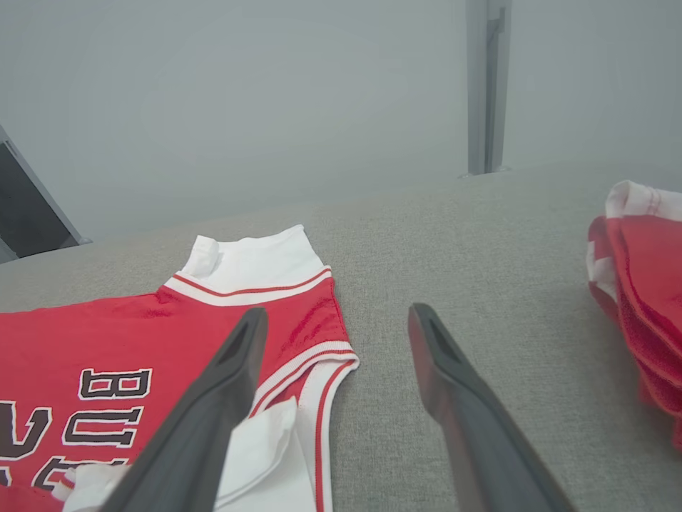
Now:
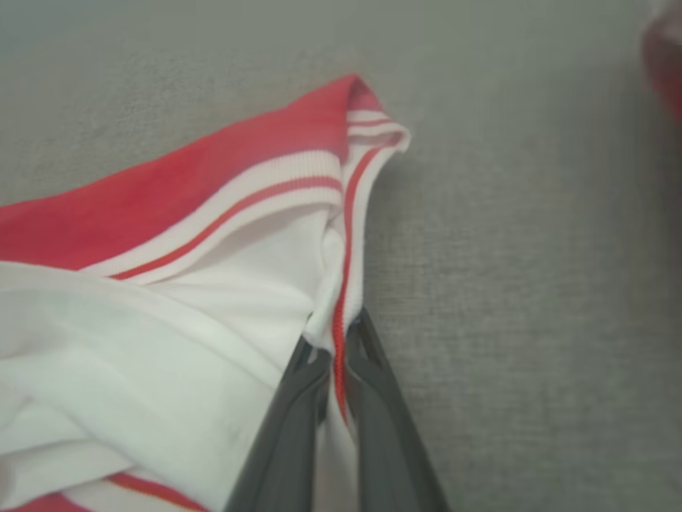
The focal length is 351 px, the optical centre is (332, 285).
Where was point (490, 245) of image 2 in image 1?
[511, 396]
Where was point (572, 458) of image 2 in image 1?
out of view
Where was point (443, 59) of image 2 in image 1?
[470, 284]
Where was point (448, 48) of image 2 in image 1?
[472, 277]
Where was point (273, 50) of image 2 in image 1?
[364, 267]
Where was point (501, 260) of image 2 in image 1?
[518, 405]
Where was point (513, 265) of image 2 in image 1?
[525, 408]
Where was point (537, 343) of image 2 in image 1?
[544, 453]
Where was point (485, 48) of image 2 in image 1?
[494, 279]
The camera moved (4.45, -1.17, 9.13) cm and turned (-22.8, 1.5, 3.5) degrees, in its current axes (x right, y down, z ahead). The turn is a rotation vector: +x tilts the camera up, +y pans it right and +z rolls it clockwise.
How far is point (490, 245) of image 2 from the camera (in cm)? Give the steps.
In image 1: (511, 396)
Lens distortion: small
With the camera's turn undone = (511, 396) rotated by (22.8, -1.5, -3.5) degrees = (495, 242)
Parallax in x = 495 - 490 = 5 px, too small to triangulate
Depth by eye ≈ 10.6 cm
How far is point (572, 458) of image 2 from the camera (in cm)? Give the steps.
In image 1: out of view, so can't triangulate
Depth by eye ≈ 8.1 cm
